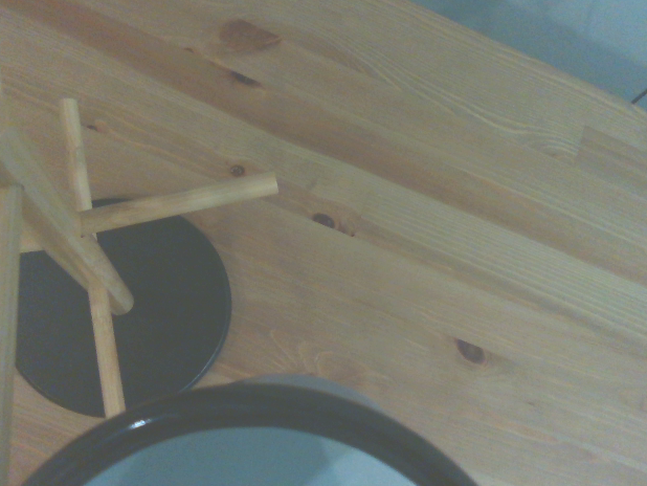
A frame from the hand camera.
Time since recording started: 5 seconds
Operator: Does the spot at pixel (119,113) lie farther from the camera than the pegs at (175,203)?
Robot: Yes
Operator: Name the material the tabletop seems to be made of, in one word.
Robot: Wood
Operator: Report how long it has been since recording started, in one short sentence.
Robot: It has been 5 seconds since recording started.
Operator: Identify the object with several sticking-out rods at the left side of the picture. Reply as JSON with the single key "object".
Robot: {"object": "wooden rack with pegs"}
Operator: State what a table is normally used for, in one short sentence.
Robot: A table is normally used for holding things up at a convenient height.
